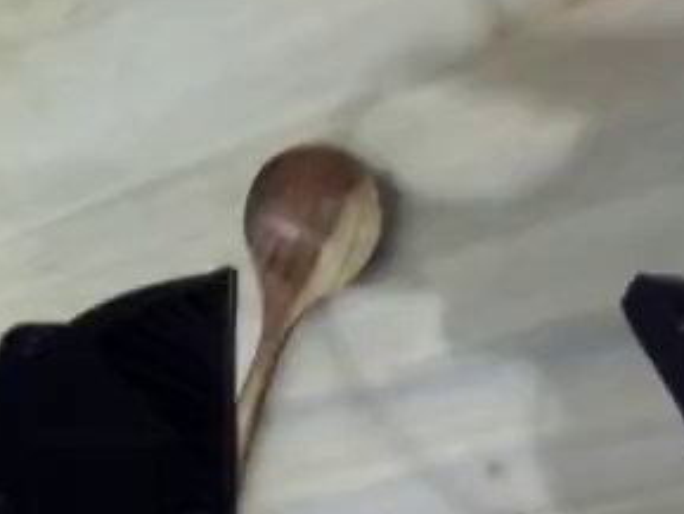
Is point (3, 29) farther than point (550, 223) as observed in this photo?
Yes

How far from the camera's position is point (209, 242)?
463 mm

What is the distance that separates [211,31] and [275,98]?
0.050 meters

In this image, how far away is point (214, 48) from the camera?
448 millimetres

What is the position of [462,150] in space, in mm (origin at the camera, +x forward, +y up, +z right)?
(427, 52, 58)

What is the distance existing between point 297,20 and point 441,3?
0.072 metres

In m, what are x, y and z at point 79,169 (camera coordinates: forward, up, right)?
(0.475, 0.050, -0.149)

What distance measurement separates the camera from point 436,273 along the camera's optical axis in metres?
0.438

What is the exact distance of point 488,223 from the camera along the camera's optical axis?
42.9 cm

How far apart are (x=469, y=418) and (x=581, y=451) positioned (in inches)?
2.10

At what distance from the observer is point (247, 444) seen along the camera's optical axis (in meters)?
0.467

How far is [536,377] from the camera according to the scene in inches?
17.15

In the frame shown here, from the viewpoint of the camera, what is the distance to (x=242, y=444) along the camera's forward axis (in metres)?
0.466

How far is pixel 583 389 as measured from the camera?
431mm

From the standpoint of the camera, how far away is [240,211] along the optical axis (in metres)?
0.457

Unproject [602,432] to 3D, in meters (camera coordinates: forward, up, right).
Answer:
(0.432, -0.083, 0.123)

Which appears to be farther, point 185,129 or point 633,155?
point 185,129

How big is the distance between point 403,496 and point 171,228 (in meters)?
0.188

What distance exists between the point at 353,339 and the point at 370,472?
0.071m

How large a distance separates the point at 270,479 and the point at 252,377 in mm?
60

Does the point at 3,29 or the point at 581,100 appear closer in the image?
the point at 581,100
